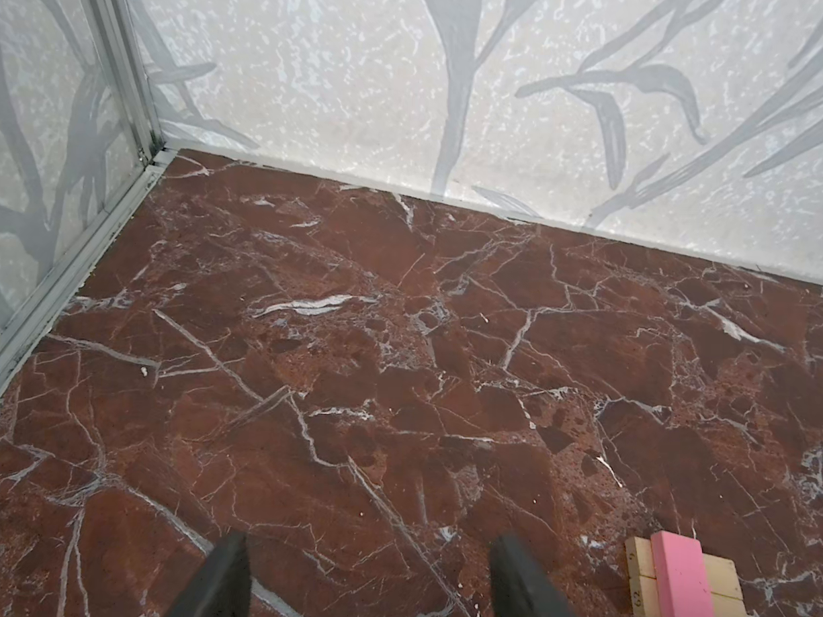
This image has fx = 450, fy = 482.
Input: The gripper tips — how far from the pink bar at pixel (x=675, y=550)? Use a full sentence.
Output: The pink bar is located 13.3 in from the end effector's fingertips.
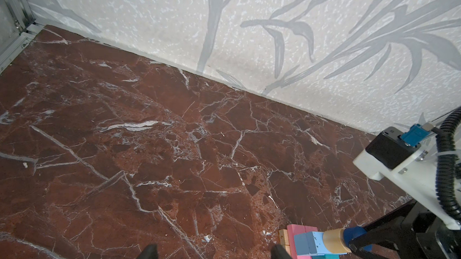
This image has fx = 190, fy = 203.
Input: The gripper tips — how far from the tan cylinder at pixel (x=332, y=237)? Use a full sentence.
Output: The tan cylinder at pixel (x=332, y=237) is located 10.0 in from the end effector's fingertips.
